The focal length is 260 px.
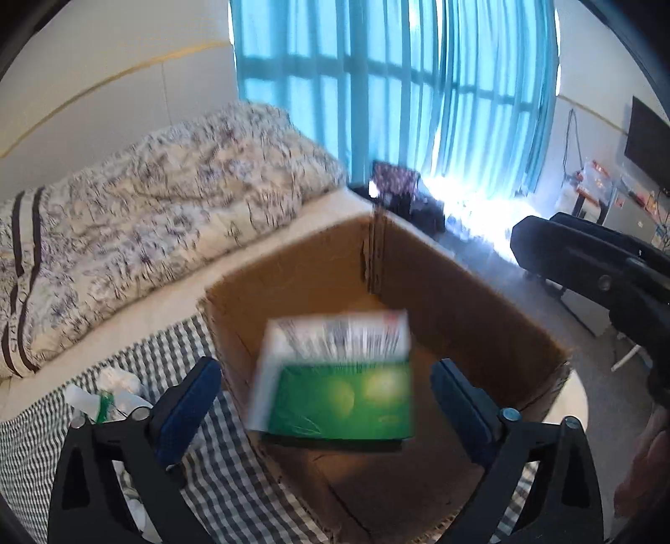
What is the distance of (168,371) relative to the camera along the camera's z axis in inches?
12.83

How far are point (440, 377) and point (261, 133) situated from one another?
71.7 cm

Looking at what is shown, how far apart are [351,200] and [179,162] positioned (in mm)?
466

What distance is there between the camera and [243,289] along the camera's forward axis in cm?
25.6

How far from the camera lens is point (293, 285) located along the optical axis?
29.6 cm

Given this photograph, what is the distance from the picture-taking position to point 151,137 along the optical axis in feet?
1.891

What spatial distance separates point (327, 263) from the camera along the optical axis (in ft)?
1.011

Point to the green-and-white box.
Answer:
(335,381)

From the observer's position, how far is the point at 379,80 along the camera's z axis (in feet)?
4.183

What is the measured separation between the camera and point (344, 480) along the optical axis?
0.220 meters

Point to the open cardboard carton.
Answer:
[461, 293]

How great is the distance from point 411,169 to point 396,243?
1806 millimetres

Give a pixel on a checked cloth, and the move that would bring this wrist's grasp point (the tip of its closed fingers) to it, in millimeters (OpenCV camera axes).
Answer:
[235, 460], offset (-106, 171, 112)

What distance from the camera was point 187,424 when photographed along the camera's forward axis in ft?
0.243

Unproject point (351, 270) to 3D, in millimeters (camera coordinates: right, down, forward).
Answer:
(36, -22, 343)

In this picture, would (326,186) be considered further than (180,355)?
Yes

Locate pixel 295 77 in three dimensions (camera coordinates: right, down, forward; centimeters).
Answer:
(-15.5, -111.0, 102.2)

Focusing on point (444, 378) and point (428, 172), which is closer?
point (444, 378)

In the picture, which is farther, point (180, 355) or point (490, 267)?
point (490, 267)

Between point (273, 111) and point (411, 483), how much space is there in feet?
3.224
